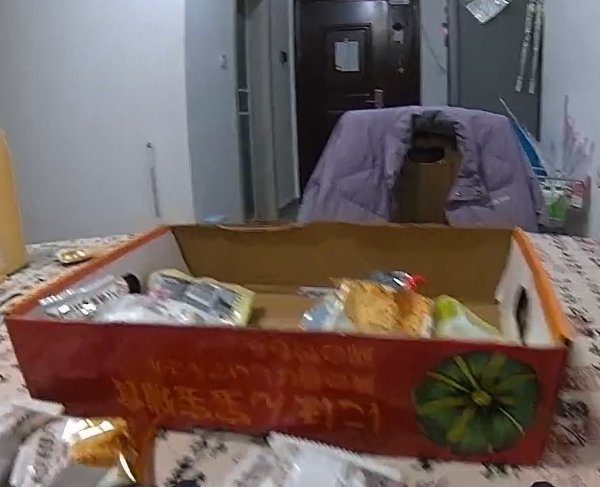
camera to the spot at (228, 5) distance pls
Maybe 3.32 metres.

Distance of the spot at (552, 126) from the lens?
Depth: 2.51 metres.

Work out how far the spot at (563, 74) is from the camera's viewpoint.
Looks like 2.27 metres.

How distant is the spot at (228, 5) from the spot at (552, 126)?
Estimated: 2.27 metres.

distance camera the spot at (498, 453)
Its depth is about 0.22 metres.

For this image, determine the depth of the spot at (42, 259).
Its depth is about 0.76 metres.

